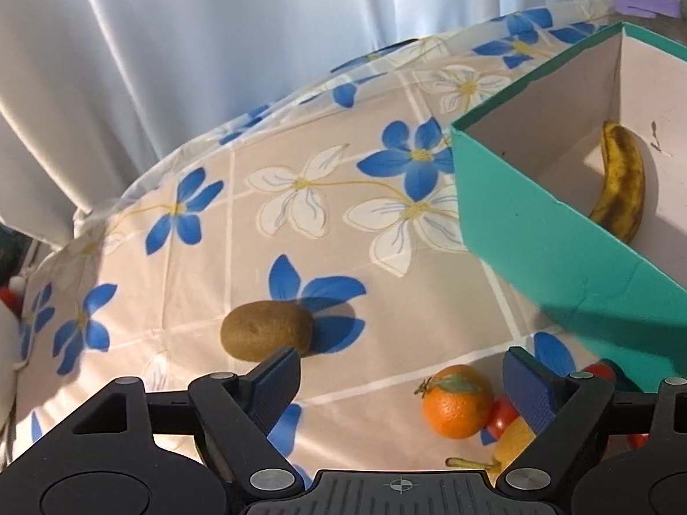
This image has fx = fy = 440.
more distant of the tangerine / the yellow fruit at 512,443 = tangerine
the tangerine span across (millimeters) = 40
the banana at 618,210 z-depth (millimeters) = 275
